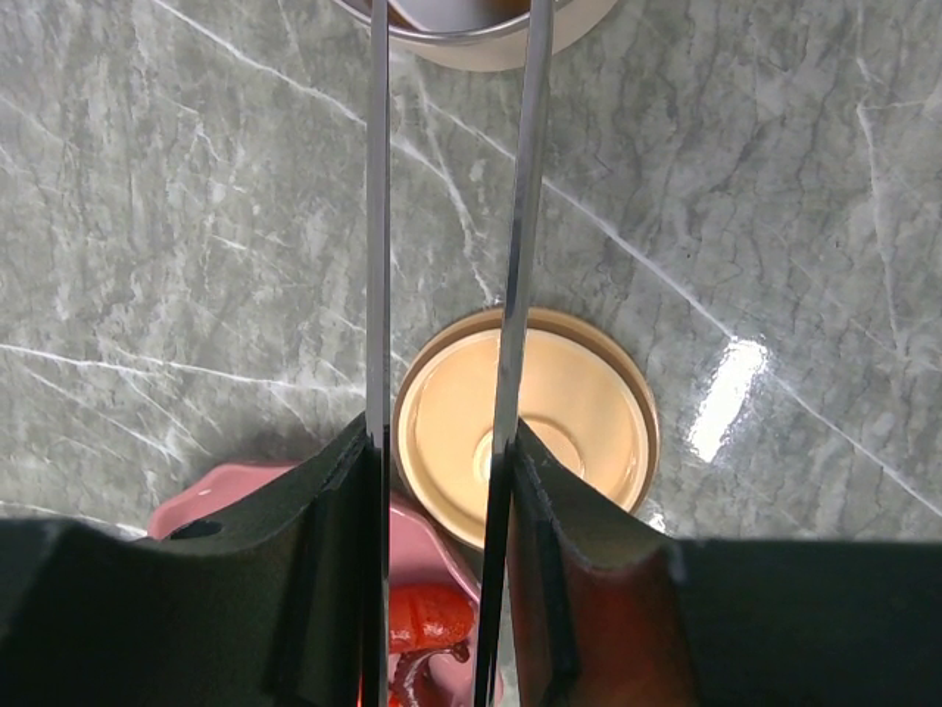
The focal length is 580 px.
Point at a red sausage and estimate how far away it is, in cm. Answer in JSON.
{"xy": [430, 614], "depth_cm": 26.0}
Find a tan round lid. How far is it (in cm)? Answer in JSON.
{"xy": [580, 404], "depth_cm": 23.4}
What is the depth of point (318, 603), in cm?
7.9
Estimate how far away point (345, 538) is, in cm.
9.4
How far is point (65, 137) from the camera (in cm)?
26.2
